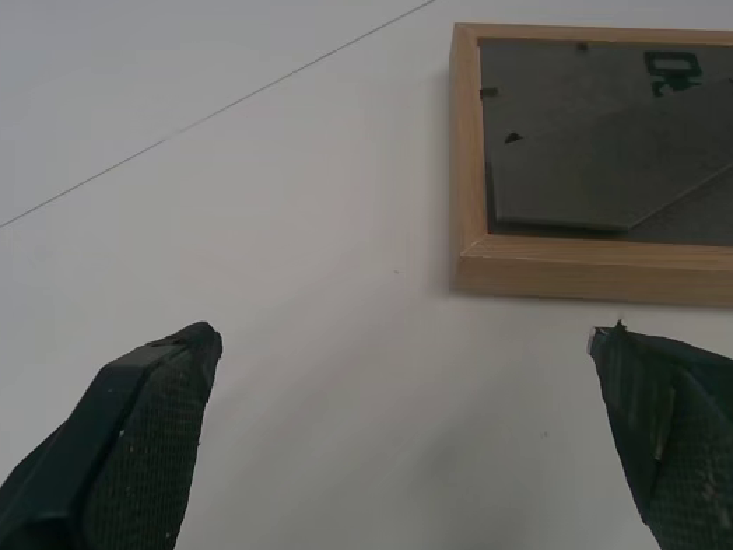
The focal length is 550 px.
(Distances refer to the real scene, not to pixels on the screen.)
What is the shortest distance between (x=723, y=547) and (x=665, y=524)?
1.6cm

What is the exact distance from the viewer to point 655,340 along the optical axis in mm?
85

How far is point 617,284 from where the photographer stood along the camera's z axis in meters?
0.176

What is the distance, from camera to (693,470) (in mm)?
69

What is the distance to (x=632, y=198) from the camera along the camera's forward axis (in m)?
0.176

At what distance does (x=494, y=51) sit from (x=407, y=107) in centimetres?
4.5

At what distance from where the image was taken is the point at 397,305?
188 mm

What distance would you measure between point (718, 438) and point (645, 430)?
0.050ft

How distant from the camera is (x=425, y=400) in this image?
167mm

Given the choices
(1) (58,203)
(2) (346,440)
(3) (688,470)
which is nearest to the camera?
(3) (688,470)

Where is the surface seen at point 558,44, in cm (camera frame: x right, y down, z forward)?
(7.9, -9.5, 23.1)

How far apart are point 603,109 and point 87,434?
0.203m

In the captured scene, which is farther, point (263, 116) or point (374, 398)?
point (263, 116)

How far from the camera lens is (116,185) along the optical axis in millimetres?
229

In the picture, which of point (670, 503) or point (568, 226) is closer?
point (670, 503)

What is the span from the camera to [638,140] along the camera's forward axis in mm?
193

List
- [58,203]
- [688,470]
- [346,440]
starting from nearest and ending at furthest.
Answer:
[688,470] < [346,440] < [58,203]

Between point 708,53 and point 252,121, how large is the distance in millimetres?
191

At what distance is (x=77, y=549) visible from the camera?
5.5 centimetres

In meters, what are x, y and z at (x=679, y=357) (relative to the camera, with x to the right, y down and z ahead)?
(0.043, 0.011, 0.074)

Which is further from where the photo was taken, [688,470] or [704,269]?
[704,269]

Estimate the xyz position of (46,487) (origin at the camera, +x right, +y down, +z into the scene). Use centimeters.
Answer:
(-3.4, 2.2, 5.6)

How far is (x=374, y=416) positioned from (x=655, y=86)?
0.166 m
